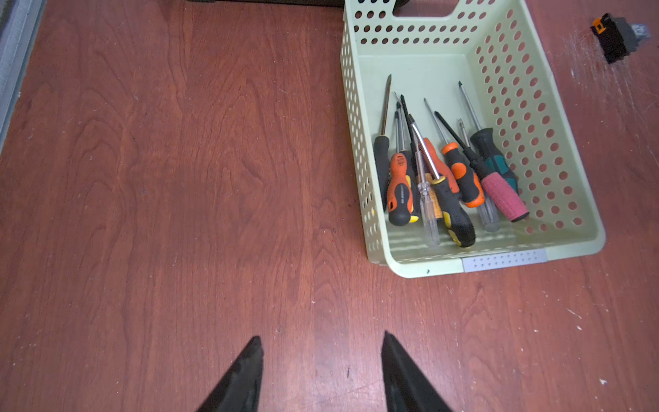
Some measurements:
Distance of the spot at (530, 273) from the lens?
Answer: approx. 28.0 centimeters
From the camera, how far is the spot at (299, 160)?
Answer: approx. 28.4 centimeters
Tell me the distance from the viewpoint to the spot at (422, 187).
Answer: approx. 26.6 centimeters
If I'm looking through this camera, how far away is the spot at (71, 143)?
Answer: approx. 26.5 centimeters
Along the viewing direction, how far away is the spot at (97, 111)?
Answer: approx. 27.6 centimeters
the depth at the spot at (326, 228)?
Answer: approx. 26.9 centimeters
